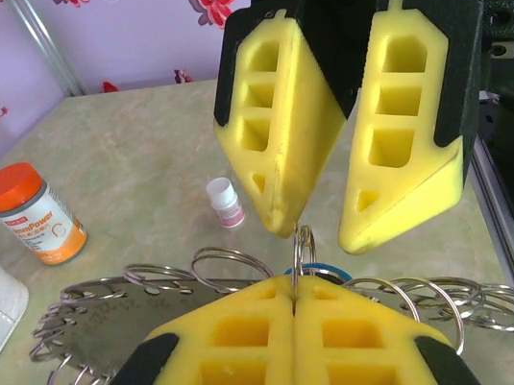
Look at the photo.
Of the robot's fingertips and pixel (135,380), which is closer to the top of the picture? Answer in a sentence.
The robot's fingertips are closer to the top edge than pixel (135,380).
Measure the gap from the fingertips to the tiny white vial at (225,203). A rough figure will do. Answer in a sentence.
The separation between the fingertips and the tiny white vial at (225,203) measures 30 cm.
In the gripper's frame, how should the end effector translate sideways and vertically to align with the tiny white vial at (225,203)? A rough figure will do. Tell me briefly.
Move 7 cm to the left and 16 cm down.
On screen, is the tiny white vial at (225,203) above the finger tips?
Yes.
